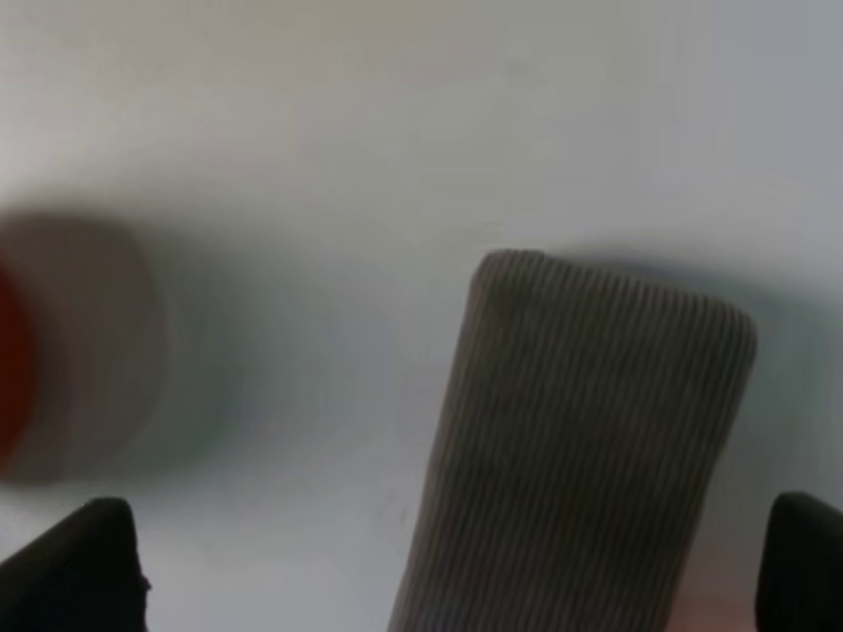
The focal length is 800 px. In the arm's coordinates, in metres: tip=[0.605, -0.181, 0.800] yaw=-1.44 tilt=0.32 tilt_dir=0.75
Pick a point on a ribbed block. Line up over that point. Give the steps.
Ribbed block: pixel (593, 435)
Spot straight below the gripper: (483, 396)
Gap right in the image ≈ 0.024 m
Gap up in the image ≈ 0.002 m
Image right, in the arm's axes = (cos(yaw), sin(yaw)) = (cos(-1.44), sin(-1.44)) = (0.130, -0.991)
Image up, in the arm's axes = (-sin(yaw), cos(yaw)) = (0.991, 0.130)
Move = gap right * image right + gap up * image up = 0.024 * (0.130, -0.991) + 0.002 * (0.991, 0.130) = (0.005, -0.024) m
New position = tip + move = (0.605, -0.181) + (0.005, -0.024) = (0.610, -0.205) m
Length of the move = sqrt(0.005^2 + (-0.024)^2) = 0.025 m
Already lined up (within 0.02 m)? 0.025 >= 0.02, so no
